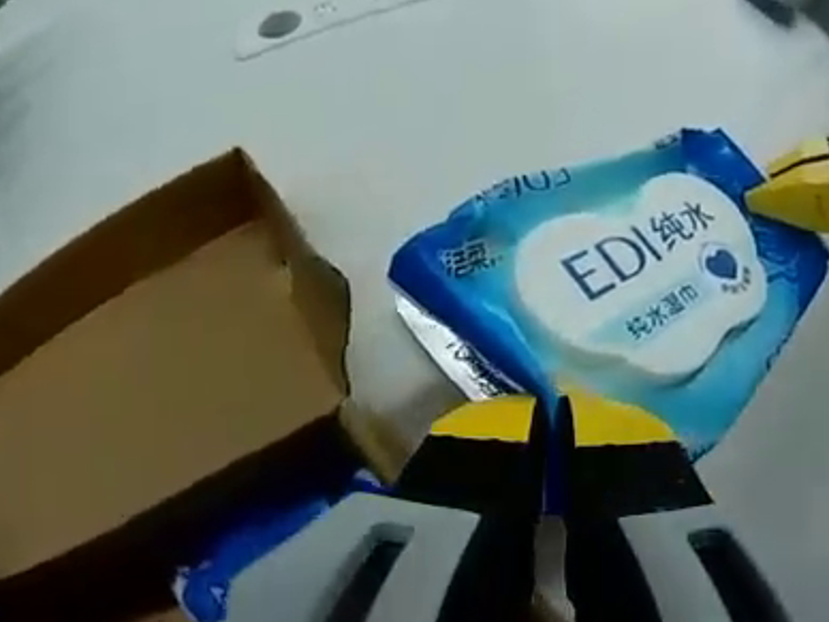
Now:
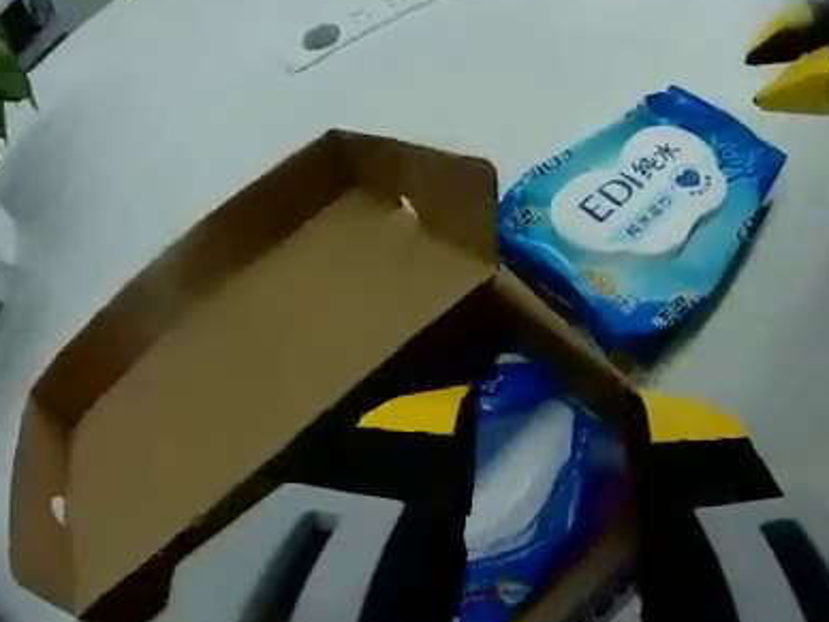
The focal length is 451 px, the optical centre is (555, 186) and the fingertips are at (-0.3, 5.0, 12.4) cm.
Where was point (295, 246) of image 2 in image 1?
[181, 277]
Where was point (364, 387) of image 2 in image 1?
[198, 489]
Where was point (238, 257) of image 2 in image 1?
[128, 271]
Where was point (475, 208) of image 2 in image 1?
[331, 321]
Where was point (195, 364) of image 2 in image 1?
[73, 383]
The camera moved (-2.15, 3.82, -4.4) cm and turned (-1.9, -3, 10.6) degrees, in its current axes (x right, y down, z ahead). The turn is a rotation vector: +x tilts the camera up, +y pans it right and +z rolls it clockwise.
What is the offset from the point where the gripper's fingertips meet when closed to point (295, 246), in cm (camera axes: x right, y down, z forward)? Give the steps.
Same point in image 1: (181, 277)
Lens distortion: too large to triangulate
Depth ≈ 22.4 cm
Right of the camera ≈ -14.7 cm
Down from the camera ≈ 3.4 cm
From the fingertips = (right, down, depth) - fingertips = (-14.7, 3.4, 22.4) - (-0.3, 5.0, 12.4) = (-14.4, -1.6, 10.0) cm
Between the fingers? no
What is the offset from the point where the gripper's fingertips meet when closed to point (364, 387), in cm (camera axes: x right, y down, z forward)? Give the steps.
Same point in image 1: (198, 489)
Lens distortion: too large to triangulate
Depth ≈ 13.0 cm
Right of the camera ≈ -6.4 cm
Down from the camera ≈ 6.7 cm
From the fingertips = (right, down, depth) - fingertips = (-6.4, 6.7, 13.0) - (-0.3, 5.0, 12.4) = (-6.1, 1.7, 0.6) cm
Between the fingers? no
